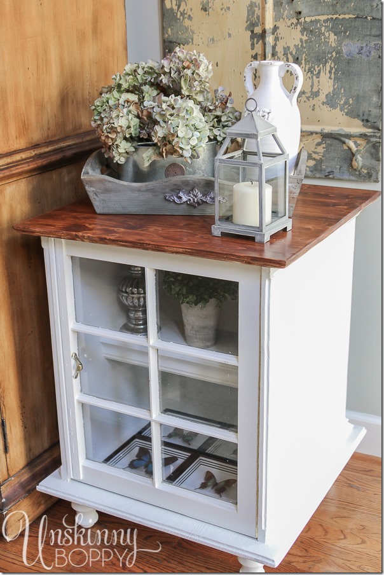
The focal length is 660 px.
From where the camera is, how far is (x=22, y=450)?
5.74 ft

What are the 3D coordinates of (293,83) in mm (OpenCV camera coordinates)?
(269, -541, 1745)

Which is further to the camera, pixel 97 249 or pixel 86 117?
pixel 86 117

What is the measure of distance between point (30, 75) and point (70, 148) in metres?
0.21

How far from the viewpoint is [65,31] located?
1.65 metres

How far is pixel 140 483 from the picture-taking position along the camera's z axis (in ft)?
5.26

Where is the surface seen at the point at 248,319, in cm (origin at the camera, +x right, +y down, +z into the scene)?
(12, 7, 135)

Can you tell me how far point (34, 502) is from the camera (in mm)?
1782

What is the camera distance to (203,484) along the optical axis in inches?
60.5

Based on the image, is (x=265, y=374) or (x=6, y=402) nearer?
(x=265, y=374)

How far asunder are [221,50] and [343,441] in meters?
1.15

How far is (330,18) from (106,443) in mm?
1220

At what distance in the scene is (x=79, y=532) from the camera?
1.76m

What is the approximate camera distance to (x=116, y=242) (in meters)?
1.38

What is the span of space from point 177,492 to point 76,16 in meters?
1.22

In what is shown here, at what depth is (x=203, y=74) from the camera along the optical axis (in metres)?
1.51

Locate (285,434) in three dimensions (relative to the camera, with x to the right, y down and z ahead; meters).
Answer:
(0.21, 0.33, 1.49)

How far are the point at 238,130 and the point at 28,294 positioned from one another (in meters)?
0.71

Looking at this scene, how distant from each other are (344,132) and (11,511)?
1323mm

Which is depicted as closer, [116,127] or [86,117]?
[116,127]

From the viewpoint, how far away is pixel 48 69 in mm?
1623
